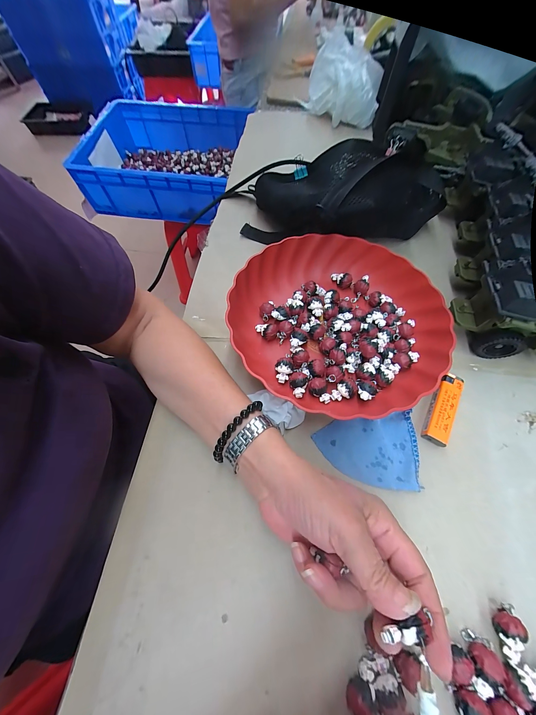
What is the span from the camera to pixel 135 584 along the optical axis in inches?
8.38

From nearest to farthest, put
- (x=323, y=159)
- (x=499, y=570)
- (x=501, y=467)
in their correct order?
(x=499, y=570) < (x=501, y=467) < (x=323, y=159)

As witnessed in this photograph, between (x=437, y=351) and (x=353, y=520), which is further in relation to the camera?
(x=437, y=351)

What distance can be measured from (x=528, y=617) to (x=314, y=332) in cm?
30.7

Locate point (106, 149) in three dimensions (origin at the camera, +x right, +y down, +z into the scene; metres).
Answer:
(-0.508, -0.654, 0.783)

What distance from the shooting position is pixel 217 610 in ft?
0.675

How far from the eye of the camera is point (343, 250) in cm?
34.8

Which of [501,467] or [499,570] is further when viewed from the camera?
[501,467]

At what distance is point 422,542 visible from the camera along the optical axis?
0.226 m

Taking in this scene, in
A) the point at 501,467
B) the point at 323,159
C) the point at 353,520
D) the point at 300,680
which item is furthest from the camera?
the point at 323,159

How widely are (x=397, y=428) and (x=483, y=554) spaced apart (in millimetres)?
123

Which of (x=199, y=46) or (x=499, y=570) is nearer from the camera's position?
(x=499, y=570)

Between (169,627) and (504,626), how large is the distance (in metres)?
0.265

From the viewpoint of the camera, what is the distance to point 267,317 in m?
0.315

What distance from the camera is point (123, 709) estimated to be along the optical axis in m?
0.183

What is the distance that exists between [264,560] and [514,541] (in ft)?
0.757

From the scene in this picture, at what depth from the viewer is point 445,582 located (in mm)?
215

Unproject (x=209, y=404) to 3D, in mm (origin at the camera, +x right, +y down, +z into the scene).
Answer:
(-55, 44, 234)

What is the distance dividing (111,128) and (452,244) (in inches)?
40.35

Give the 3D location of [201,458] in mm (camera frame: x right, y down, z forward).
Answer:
(-68, 103, 254)

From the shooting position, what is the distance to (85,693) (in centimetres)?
19.0

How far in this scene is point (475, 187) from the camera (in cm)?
36.4

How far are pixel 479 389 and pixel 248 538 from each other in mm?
299
